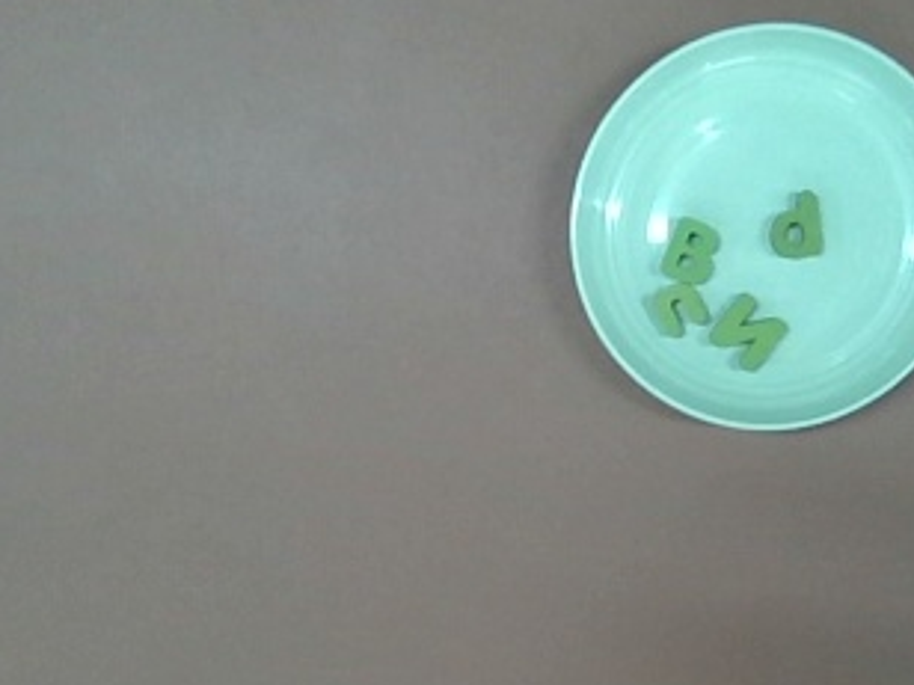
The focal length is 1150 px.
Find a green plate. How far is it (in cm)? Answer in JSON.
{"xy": [865, 134], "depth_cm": 58.1}
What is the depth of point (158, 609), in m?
0.650
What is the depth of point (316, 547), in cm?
63.9
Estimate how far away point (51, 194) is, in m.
0.617
